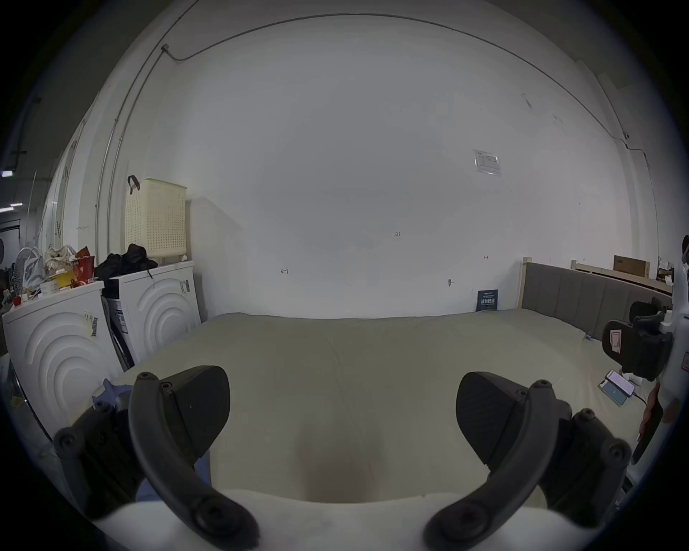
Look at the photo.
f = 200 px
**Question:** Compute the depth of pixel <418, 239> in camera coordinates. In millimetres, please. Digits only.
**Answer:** 1091

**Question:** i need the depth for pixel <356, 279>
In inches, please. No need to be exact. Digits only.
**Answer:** 45

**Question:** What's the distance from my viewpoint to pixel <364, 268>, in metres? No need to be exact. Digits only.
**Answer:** 1.12

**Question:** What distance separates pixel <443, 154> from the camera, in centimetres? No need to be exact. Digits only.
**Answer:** 100

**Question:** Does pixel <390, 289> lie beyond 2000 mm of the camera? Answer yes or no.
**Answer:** No.

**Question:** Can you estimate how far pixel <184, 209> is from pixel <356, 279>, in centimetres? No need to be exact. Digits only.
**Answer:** 120

